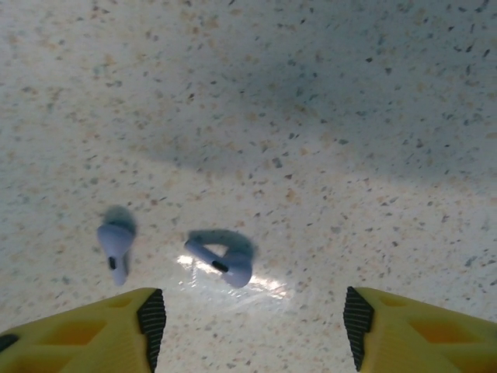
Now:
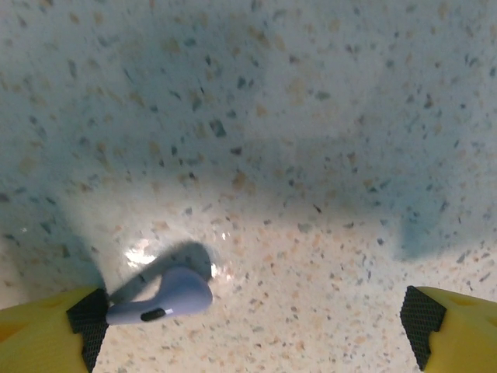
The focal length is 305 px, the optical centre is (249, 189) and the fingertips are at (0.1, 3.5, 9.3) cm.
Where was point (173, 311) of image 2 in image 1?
[231, 275]
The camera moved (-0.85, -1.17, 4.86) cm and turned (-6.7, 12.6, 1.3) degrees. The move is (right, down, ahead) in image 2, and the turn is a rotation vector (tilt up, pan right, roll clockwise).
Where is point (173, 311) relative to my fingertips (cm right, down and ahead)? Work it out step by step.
Match in image 1: (231, 275)
Lens distortion: small
Without the rotation = (231, 275) rotated by (6.7, -12.6, -1.3) degrees = (165, 241)
Shift in y = 241 - 311 = -70 px
Pixels from centre = 241 - 189 = 52 px
Depth = (focal length · move down - pixels from centre · move ahead) / shift = (305 · (-1.17) - 52 · 4.86) / (-70) = (-356.85 - 252.72) / (-70) = -609.57 / (-70) = 8.7 cm
Right of the camera = (x - centre x) · depth / focal length = (173 - 249) · 8.7 / 305 = -2.2 cm
Down from the camera = (y - centre y) · depth / focal length = (311 - 189) · 8.7 / 305 = 3.5 cm
Offset = (right, down, depth) - fingertips = (-2.2, 3.5, 8.7) - (0.1, 3.5, 9.3) = (-2.3, 0.0, -0.6) cm
Between the fingers? maybe
